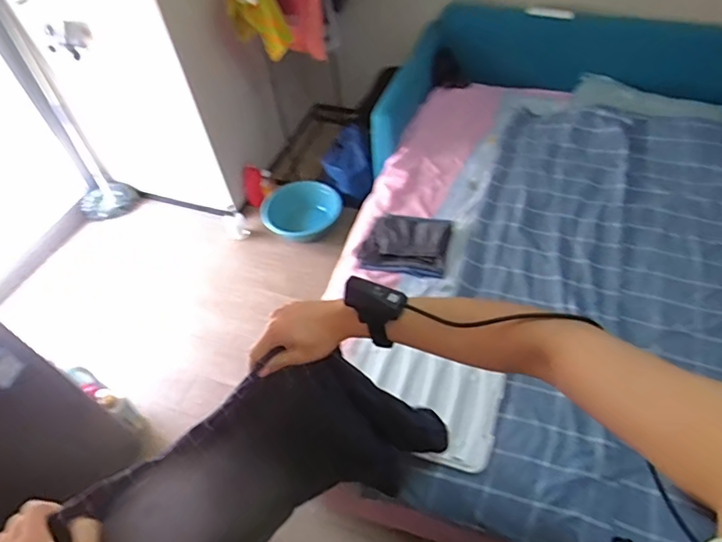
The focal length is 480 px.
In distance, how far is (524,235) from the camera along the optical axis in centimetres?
155.6

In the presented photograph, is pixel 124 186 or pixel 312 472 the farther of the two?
pixel 124 186

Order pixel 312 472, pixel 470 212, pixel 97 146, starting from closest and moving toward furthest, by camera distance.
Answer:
pixel 312 472 → pixel 470 212 → pixel 97 146

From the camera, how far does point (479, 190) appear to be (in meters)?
1.675

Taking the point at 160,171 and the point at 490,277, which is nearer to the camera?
the point at 490,277

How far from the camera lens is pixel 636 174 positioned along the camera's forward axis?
1.602 m

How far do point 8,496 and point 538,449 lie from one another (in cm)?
117.0

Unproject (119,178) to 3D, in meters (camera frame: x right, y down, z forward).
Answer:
(-1.182, -0.452, 2.372)

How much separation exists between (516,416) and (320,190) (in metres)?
1.369

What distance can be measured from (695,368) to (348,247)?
108.1 centimetres

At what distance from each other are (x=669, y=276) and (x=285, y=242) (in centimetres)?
153.7

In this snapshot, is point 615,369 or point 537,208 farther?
point 537,208

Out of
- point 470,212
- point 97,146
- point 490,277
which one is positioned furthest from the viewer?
point 97,146

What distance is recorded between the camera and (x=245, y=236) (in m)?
2.272

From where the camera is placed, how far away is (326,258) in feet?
7.189

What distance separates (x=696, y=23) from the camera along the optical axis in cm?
142.9

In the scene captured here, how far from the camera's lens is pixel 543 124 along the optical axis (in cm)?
177.3

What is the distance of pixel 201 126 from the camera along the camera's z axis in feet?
6.580

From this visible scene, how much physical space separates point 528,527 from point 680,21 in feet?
5.047

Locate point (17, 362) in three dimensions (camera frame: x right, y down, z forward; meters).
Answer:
(-0.781, 0.208, 1.115)

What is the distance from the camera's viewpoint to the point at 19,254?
2218 mm

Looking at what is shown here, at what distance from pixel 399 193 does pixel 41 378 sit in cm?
123.1

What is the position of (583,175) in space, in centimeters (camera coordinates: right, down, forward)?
(77.9, -33.5, 167.6)
